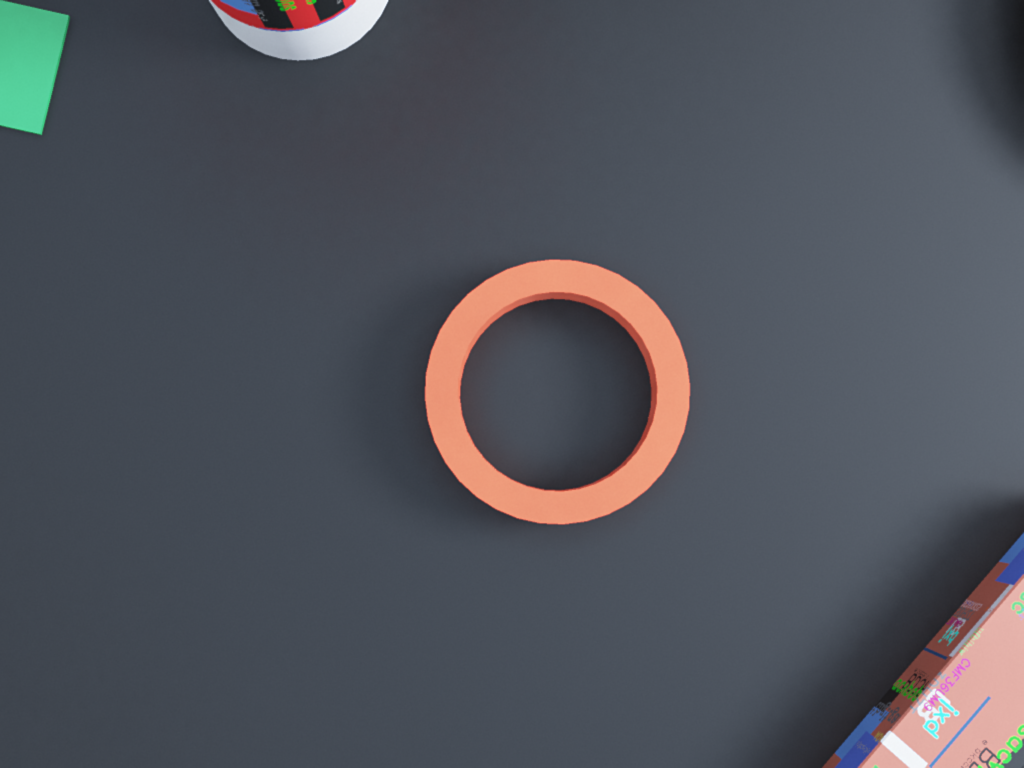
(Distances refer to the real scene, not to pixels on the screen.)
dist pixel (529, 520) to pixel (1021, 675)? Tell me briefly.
About 7.5 in, straight-line.
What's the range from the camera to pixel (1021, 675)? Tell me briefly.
Roughly 21.8 in.
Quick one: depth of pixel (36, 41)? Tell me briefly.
Roughly 23.7 in from the viewpoint.
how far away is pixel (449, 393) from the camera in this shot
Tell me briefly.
22.5 in or so.
